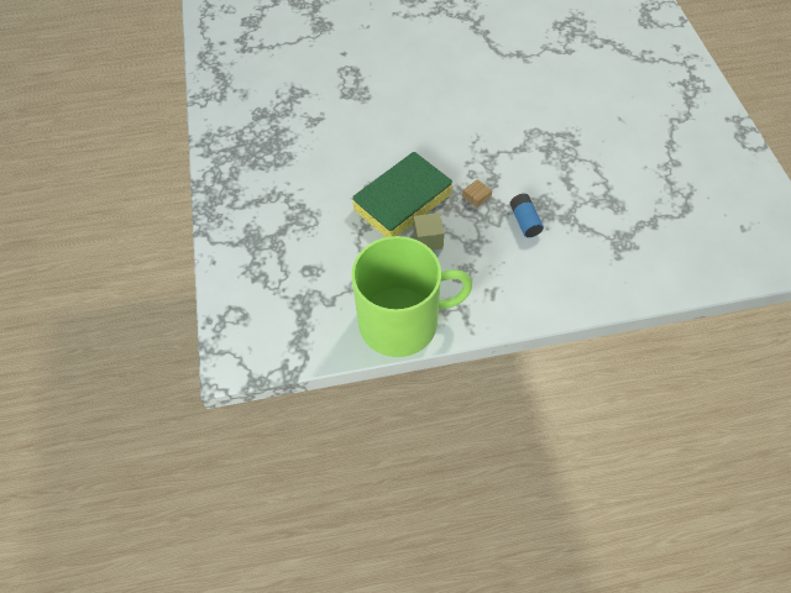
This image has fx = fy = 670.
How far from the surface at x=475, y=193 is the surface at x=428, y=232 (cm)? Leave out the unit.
9.7

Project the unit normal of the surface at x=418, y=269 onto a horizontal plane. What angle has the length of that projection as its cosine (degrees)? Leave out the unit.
0

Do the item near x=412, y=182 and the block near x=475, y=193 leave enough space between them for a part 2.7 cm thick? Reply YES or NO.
NO

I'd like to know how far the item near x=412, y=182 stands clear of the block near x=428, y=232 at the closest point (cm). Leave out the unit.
0.7

